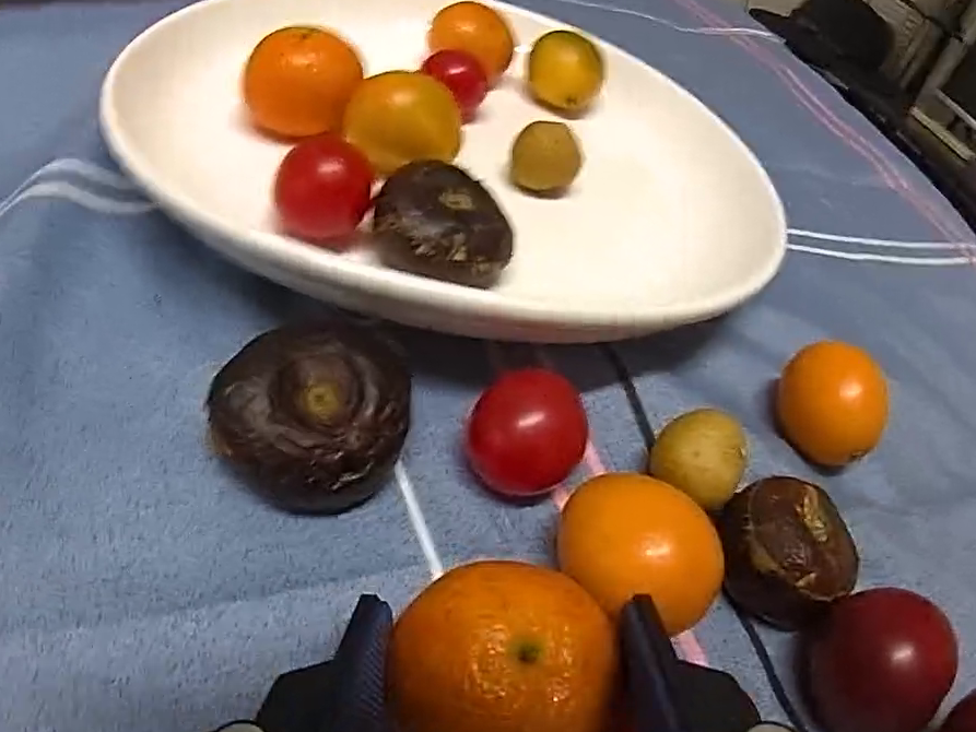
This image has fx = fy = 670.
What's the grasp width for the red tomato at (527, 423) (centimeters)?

2.8cm.

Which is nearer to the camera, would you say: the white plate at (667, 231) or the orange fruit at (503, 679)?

The orange fruit.

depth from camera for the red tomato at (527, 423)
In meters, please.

0.149m.

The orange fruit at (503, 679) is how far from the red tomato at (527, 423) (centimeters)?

6.3cm.

